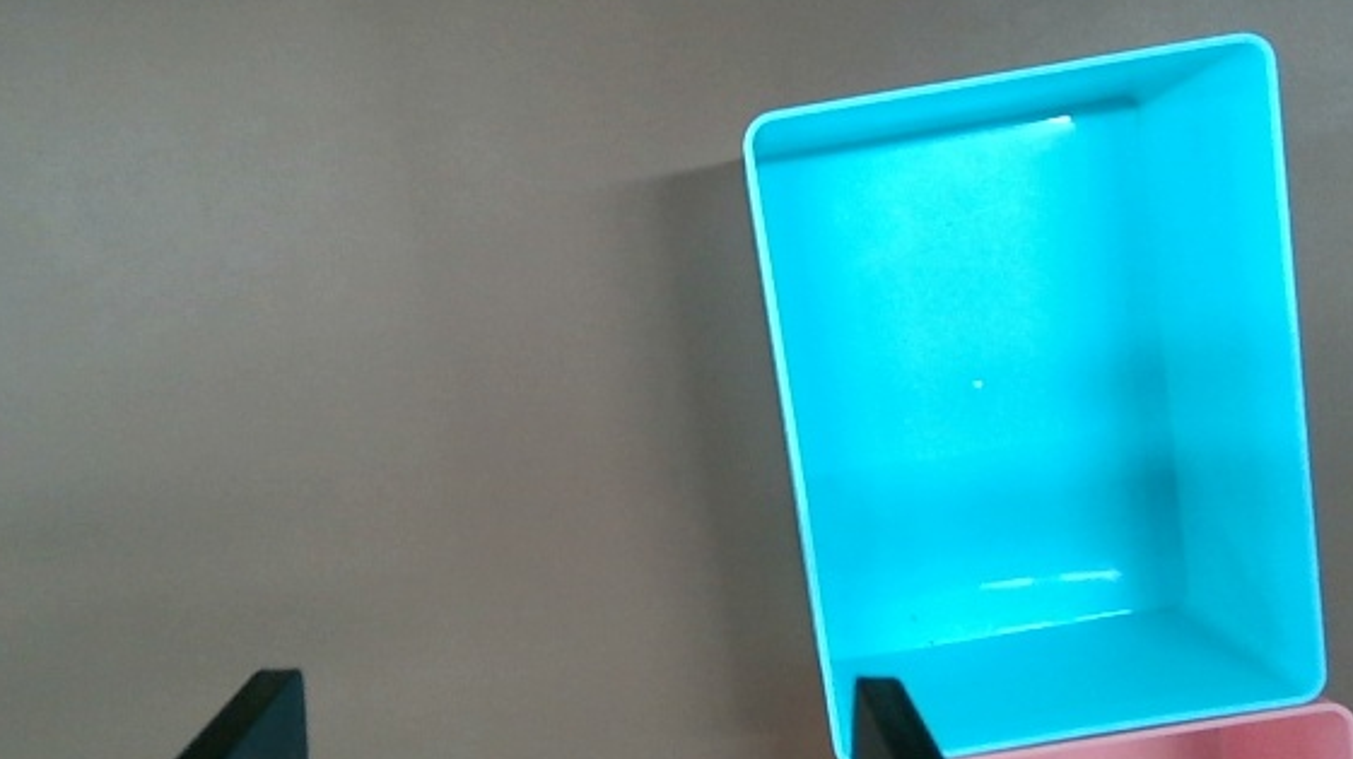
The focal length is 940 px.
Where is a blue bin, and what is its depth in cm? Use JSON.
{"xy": [1026, 271], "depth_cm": 52.5}
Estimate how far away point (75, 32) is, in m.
0.511
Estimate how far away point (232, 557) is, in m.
0.545
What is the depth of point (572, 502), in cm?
54.1
